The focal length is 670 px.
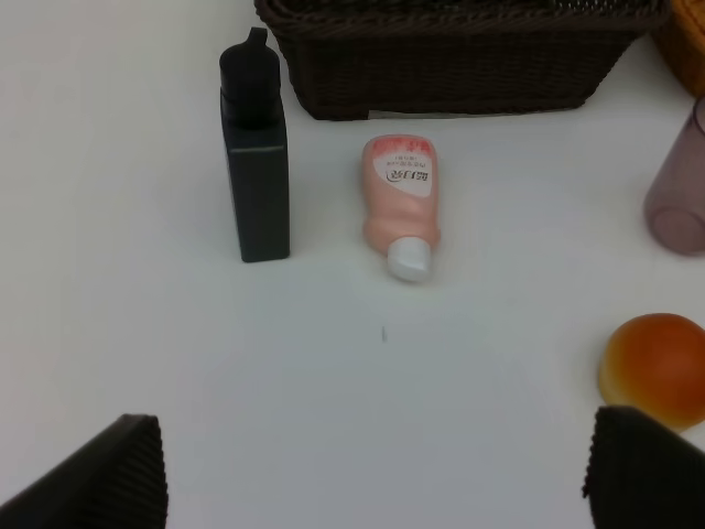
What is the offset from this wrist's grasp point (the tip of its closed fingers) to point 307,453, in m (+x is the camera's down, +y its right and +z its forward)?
(0.073, -0.032, 0.251)

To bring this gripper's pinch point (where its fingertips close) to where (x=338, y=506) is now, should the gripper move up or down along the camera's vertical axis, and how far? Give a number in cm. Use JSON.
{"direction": "down", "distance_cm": 9.7}

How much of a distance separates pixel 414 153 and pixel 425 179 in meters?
0.024

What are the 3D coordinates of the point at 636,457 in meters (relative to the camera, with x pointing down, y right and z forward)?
(0.029, 0.043, 0.103)

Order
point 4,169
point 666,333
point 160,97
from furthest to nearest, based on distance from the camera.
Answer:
point 160,97, point 4,169, point 666,333

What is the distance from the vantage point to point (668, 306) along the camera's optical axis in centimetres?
45.0

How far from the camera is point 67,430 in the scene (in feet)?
1.225

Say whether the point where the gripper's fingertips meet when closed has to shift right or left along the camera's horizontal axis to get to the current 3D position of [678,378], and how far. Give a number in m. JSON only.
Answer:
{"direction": "right", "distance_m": 0.166}

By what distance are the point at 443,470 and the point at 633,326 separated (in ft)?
0.451

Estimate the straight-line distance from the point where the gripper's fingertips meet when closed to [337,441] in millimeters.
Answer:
265

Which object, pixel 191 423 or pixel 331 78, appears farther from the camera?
pixel 331 78

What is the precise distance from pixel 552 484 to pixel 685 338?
0.108 m

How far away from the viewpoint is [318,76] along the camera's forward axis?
0.487m

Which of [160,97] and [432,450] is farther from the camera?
[160,97]

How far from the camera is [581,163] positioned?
1.718 ft

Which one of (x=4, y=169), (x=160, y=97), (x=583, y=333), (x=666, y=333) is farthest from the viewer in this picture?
(x=160, y=97)

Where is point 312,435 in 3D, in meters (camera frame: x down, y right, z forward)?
(0.095, -0.026, 0.381)

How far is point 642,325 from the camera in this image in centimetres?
38.4

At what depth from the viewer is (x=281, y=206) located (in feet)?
1.332

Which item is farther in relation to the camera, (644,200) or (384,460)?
(644,200)

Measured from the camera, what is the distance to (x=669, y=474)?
0.310 ft

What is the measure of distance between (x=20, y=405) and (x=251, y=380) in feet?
0.422

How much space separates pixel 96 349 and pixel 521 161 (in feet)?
1.096

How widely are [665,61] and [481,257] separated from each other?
0.294 meters

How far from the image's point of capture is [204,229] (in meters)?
0.461

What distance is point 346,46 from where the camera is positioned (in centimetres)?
46.3

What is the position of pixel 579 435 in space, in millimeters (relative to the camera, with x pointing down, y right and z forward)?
(97, 129, 393)
